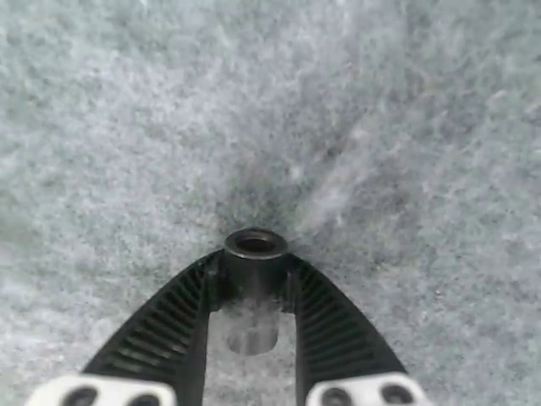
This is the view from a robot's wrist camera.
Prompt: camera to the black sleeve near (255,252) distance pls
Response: About 10.4 cm.

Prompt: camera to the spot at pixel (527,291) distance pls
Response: About 12.3 cm.

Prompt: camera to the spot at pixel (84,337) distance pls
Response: About 13.2 cm.

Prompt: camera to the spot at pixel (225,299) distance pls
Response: About 11.3 cm.

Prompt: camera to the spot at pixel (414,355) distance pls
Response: About 13.3 cm.

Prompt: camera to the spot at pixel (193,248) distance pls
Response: About 12.0 cm.

